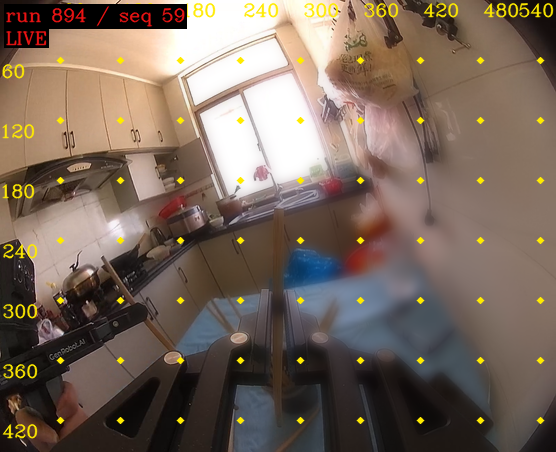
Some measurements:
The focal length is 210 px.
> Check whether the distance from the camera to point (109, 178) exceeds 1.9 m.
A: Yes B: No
B: No
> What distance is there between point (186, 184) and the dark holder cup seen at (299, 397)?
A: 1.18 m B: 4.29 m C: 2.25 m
C: 2.25 m
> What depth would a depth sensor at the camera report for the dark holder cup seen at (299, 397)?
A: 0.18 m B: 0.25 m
B: 0.25 m
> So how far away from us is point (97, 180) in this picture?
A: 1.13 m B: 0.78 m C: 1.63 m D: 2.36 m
A: 1.13 m
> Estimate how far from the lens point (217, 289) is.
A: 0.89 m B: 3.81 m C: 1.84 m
C: 1.84 m
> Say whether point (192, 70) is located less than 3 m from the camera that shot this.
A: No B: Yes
B: Yes
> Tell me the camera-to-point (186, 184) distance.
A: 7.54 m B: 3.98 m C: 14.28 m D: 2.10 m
D: 2.10 m
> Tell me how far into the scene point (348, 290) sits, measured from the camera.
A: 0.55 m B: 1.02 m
A: 0.55 m
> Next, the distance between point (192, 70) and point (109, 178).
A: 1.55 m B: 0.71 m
A: 1.55 m
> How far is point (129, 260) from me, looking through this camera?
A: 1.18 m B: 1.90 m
A: 1.18 m
